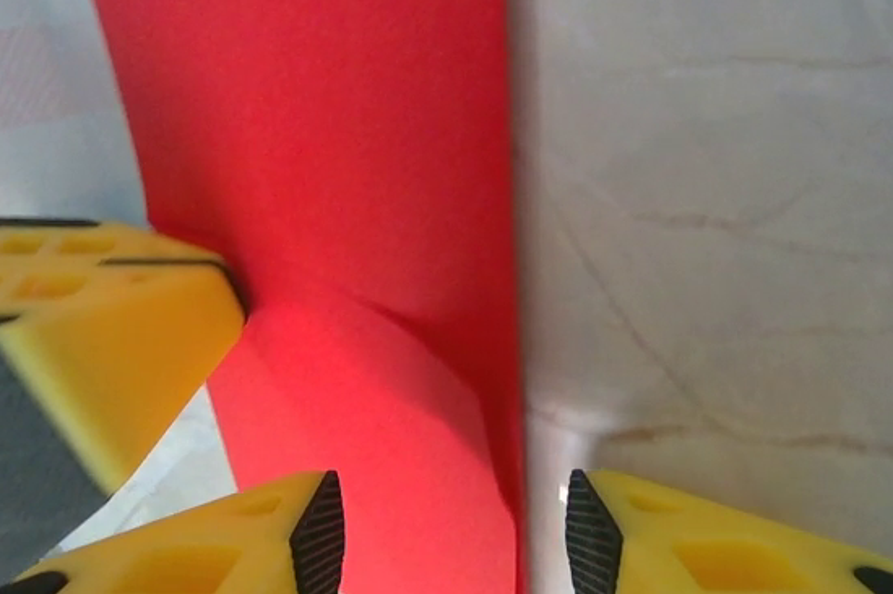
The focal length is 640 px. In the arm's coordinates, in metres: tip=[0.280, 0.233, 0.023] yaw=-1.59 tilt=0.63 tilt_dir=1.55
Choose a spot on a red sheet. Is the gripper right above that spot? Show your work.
Red sheet: at (306, 20)
Going straight down, the gripper lands at: (500, 451)
Error right in the picture ≈ -0.033 m
Error up in the picture ≈ 0.063 m
Picture right, in the arm's axes = (cos(yaw), sin(yaw)) = (cos(-1.59), sin(-1.59)) = (-0.019, -1.000)
Picture up, in the arm's axes = (-sin(yaw), cos(yaw)) = (1.000, -0.019)
Move = error right * picture right + error up * picture up = -0.033 * (-0.019, -1.000) + 0.063 * (1.000, -0.019) = (0.064, 0.032) m
Goal = tip + move = (0.280, 0.233) + (0.064, 0.032) = (0.344, 0.265) m
Length of the move = sqrt(0.064^2 + 0.032^2) = 0.072 m
Lined up (within 0.02 m)? 0.072 >= 0.02, so no
